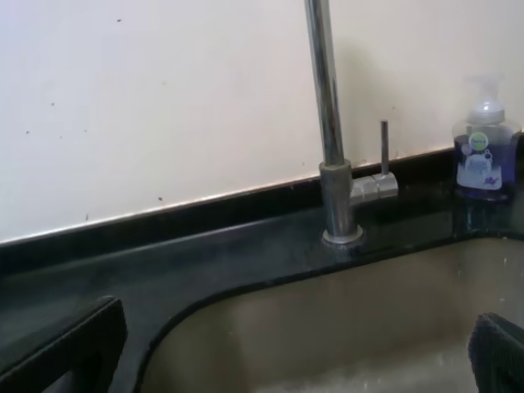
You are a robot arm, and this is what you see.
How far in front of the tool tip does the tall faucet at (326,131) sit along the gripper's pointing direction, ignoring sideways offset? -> Roughly 32.3 cm ahead of the tips.
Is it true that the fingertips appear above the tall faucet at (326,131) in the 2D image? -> No.
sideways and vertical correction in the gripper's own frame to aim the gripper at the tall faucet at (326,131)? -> It's 2.7 cm to the right and 4.7 cm down in the gripper's frame.
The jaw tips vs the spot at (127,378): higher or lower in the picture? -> In the picture, the jaw tips appear higher than the spot at (127,378).
